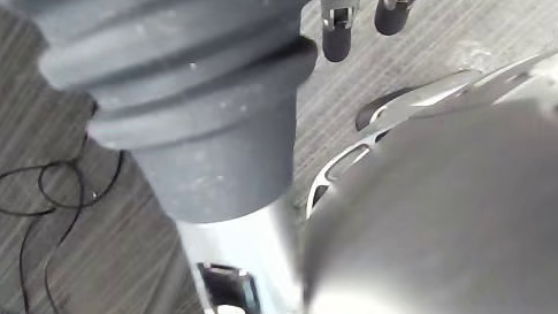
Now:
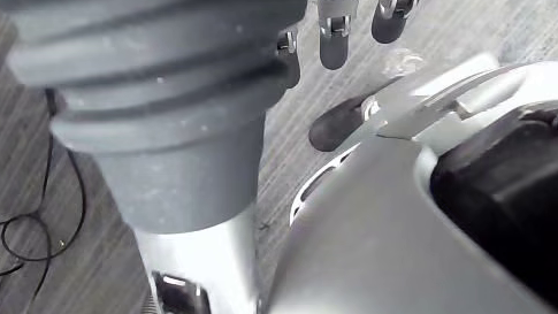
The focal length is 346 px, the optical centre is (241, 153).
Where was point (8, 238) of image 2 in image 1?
[44, 182]
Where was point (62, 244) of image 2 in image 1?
[94, 195]
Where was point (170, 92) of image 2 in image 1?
moved
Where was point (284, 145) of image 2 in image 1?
[331, 126]
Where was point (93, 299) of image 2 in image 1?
[117, 253]
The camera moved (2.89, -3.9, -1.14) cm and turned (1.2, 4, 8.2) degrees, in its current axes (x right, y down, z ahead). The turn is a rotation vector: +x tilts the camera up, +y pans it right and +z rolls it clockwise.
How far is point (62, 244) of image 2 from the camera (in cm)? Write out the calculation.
Match in image 1: (94, 195)
Lens distortion: small
Corrected for the turn = (94, 195) rotated by (-1.2, -4, -8.2) degrees = (72, 227)
Disparity in y = 227 − 244 = -17 px
Pixels from centre = 227 − 153 = 74 px
Depth = (focal length × move down − pixels from centre × move ahead) / disparity = (346 × (-3.9) − 74 × (-1.14)) / (-17) = (-1349.4 − (-84.36)) / (-17) = -1265.04 / (-17) = 74.4 cm
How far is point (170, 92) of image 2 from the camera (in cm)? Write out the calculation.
Match in image 1: it moved, so can't triangulate
Depth by eye ≈ 5.0 cm
